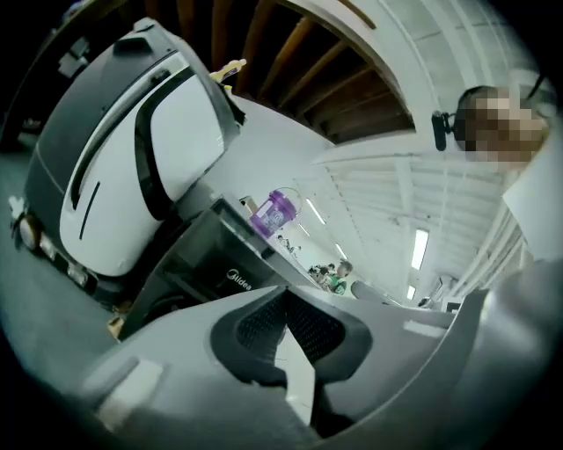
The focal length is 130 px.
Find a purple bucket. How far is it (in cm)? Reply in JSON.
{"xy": [276, 211], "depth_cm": 56.0}
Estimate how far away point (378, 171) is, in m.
1.701
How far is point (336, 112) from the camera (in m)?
1.174
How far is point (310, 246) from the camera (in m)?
6.732
